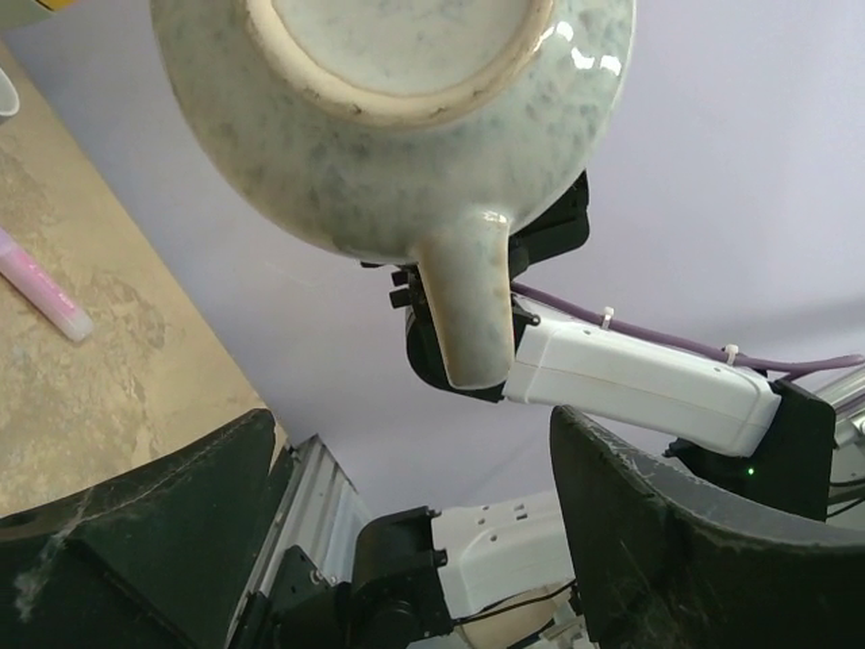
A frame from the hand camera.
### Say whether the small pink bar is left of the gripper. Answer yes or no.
Yes

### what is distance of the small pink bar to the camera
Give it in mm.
353

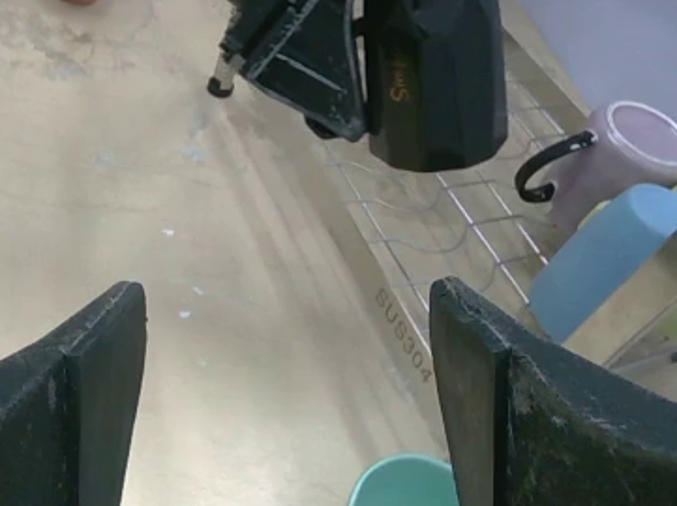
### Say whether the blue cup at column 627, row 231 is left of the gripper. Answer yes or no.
No

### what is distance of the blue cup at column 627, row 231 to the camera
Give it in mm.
439

